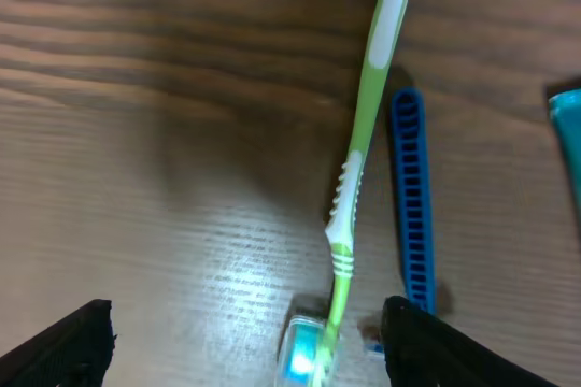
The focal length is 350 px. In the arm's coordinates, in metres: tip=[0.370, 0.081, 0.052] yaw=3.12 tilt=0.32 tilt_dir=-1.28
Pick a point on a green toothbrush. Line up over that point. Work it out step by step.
Green toothbrush: pixel (388, 16)
Where the gripper would land: (250, 248)
Offset right in the picture ~ 0.050 m
Offset up in the picture ~ 0.093 m
Picture right, in the arm's axes = (cos(yaw), sin(yaw)) = (cos(3.12), sin(3.12)) = (-1.000, 0.022)
Picture up, in the arm's axes = (-sin(yaw), cos(yaw)) = (-0.022, -1.000)
Move = offset right * picture right + offset up * picture up = 0.050 * (-1.000, 0.022) + 0.093 * (-0.022, -1.000) = (-0.052, -0.092) m
New position = tip + move = (0.370, 0.081) + (-0.052, -0.092) = (0.318, -0.011) m
Length of the move = sqrt((-0.052)**2 + (-0.092)**2) = 0.106 m
Lined up already (within 0.02 m)? 0.106 >= 0.02, so no
